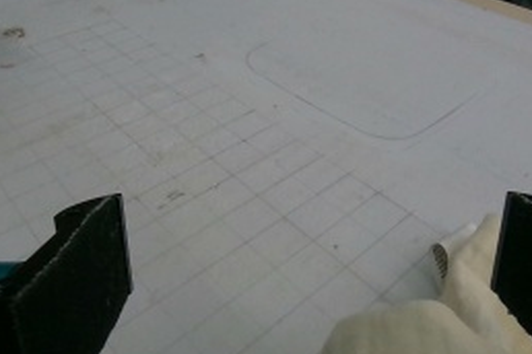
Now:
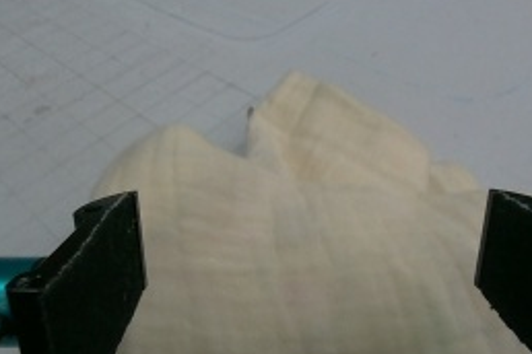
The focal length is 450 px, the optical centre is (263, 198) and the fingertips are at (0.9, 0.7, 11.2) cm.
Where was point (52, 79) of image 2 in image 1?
[181, 157]
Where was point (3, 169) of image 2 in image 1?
[141, 266]
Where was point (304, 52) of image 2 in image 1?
[451, 162]
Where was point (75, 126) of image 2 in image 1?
[214, 221]
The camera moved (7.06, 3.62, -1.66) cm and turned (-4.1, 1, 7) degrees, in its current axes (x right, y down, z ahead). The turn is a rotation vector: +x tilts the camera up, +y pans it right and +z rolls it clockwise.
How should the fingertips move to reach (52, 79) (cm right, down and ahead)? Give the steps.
Same point in image 1: (181, 157)
Lens distortion: small
Corrected for the turn = (181, 157) rotated by (4.1, -1, -7) degrees = (166, 135)
Parallax in x = 166 - 52 = 114 px
Pixels from centre = 166 - 263 = -97 px
Depth = (focal length * move right - pixels from centre * move ahead) / parallax = (450 * 7.06 - (-97) * (-1.66)) / 114 = (3177 - 161.02) / 114 = 3015.98 / 114 = 26.5 cm
Right of the camera = (x - centre x) * depth / focal length = (52 - 263) * 26.5 / 450 = -12.4 cm
Down from the camera = (y - centre y) * depth / focal length = (79 - 198) * 26.5 / 450 = -7.0 cm
Offset = (right, down, depth) - fingertips = (-12.4, -7.0, 26.5) - (0.9, 0.7, 11.2) = (-13.3, -7.7, 15.3) cm
Between the fingers? no
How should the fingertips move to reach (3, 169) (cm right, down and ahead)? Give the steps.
Same point in image 1: (141, 266)
Lens distortion: small
Corrected for the turn = (141, 266) rotated by (4.1, -1, -7) degrees = (141, 248)
Parallax in x = 141 - 3 = 138 px
Pixels from centre = 141 - 263 = -122 px
Depth = (focal length * move right - pixels from centre * move ahead) / parallax = (450 * 7.06 - (-122) * (-1.66)) / 138 = (3177 - 202.52) / 138 = 2974.48 / 138 = 21.6 cm
Right of the camera = (x - centre x) * depth / focal length = (3 - 263) * 21.6 / 450 = -12.5 cm
Down from the camera = (y - centre y) * depth / focal length = (169 - 198) * 21.6 / 450 = -1.4 cm
Offset = (right, down, depth) - fingertips = (-12.5, -1.4, 21.6) - (0.9, 0.7, 11.2) = (-13.4, -2.1, 10.4) cm
Between the fingers? no
